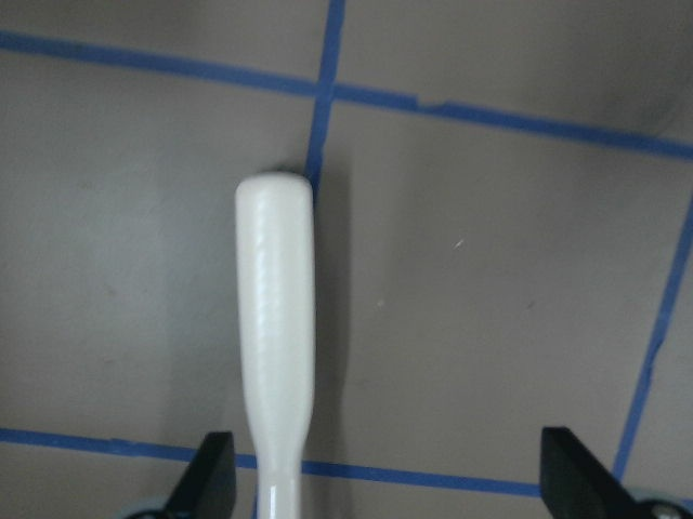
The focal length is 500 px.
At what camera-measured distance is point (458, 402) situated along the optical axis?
1.086 feet

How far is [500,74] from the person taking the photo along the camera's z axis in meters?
0.293

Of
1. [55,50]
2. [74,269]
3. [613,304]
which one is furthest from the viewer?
[613,304]

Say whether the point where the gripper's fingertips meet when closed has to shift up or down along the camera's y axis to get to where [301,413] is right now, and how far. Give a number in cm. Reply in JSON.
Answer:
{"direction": "down", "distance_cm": 2.4}

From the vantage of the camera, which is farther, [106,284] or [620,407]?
[620,407]

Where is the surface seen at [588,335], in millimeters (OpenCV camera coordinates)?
(154, 52, 328)

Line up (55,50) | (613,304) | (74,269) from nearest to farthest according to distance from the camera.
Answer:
(55,50), (74,269), (613,304)

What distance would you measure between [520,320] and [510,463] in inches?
4.01

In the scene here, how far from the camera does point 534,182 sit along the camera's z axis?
1.005 ft

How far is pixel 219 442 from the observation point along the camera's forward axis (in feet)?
0.444

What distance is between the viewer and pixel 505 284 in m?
0.318

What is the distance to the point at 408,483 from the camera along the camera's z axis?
340mm

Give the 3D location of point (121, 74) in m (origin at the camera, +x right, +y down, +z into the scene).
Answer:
(-0.130, -0.102, 0.280)

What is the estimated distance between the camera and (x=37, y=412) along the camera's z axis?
12.40 inches

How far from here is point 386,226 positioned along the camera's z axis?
1.004ft

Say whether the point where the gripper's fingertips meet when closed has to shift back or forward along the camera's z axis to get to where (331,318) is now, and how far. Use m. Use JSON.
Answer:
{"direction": "forward", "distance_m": 0.155}

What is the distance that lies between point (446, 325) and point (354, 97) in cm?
15.2

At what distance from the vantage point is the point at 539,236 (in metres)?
0.313

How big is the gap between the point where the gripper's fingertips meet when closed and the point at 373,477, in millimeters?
199

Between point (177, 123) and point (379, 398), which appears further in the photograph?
point (379, 398)

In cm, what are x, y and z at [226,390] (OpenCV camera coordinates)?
(-8.1, 8.6, 32.0)

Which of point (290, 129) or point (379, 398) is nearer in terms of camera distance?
point (290, 129)

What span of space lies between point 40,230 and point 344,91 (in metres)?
0.197

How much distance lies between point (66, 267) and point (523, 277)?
0.920 feet

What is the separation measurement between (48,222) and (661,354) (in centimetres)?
39.7

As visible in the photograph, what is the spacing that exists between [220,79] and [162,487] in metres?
0.262

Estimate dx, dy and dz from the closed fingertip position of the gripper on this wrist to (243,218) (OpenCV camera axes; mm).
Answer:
(-65, -78, 88)
